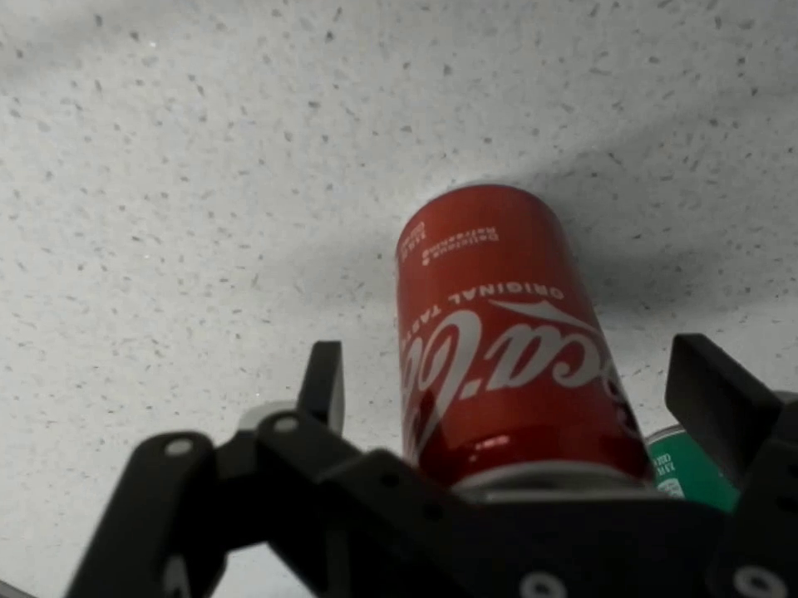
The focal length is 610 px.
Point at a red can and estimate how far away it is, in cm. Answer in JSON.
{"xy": [502, 333], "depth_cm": 14.1}
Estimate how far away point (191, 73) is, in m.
0.17
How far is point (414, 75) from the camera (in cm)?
16.9
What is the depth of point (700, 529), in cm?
8.7
